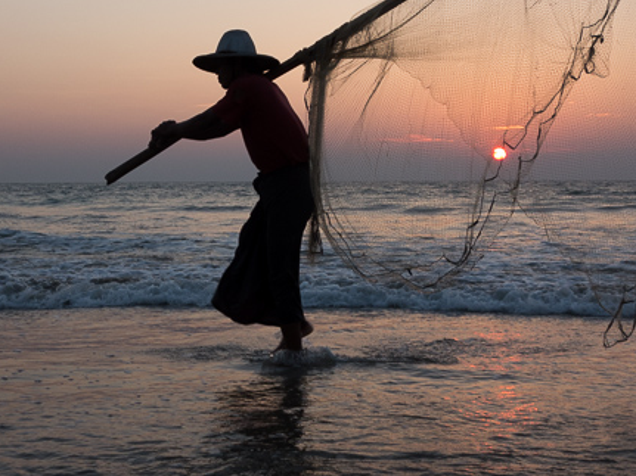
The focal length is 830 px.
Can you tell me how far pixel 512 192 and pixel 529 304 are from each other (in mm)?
3833

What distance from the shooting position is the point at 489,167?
15.5 feet

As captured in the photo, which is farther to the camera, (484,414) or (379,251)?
(379,251)

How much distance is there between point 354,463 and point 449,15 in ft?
8.67

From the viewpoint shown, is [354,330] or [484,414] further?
[354,330]

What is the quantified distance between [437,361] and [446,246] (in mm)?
919

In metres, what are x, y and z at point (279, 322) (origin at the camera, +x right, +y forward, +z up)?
(-0.25, 5.43, -0.54)

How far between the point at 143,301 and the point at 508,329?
3832 millimetres

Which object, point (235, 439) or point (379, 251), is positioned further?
point (379, 251)

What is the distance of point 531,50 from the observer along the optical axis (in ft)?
14.9

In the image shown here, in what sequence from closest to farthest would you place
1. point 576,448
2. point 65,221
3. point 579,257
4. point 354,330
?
point 576,448, point 579,257, point 354,330, point 65,221

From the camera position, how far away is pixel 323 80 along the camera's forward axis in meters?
5.22

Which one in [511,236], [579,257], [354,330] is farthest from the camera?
[511,236]

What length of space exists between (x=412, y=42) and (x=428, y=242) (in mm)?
1196

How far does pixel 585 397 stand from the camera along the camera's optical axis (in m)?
4.55

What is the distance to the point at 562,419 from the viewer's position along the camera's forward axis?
4.08 m

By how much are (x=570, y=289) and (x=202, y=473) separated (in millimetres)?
6242

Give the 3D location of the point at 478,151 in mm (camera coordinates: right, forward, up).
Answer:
(911, 4721, 501)

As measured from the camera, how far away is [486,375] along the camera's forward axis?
5.13 meters

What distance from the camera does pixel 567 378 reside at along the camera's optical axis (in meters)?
5.07

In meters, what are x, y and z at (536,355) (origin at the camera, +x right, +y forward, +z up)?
(1.49, 5.82, -0.80)

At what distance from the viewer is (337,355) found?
18.7 ft

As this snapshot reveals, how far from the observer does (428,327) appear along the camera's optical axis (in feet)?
23.1
